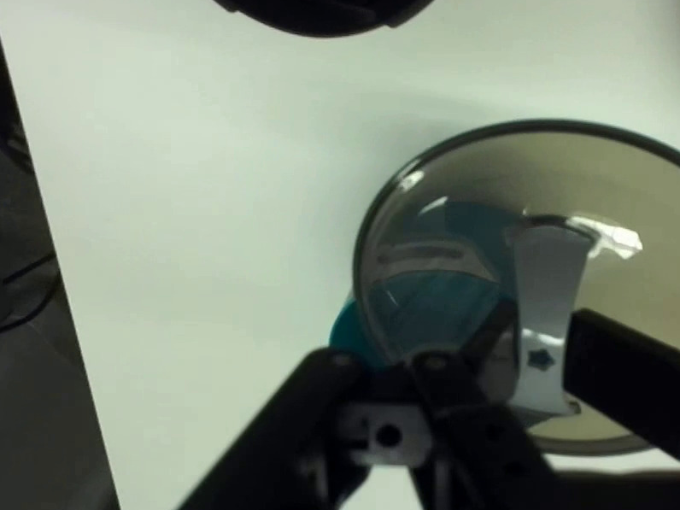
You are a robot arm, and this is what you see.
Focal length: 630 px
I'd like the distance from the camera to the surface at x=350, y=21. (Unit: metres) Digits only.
0.226
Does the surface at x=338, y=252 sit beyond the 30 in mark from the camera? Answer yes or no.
No.
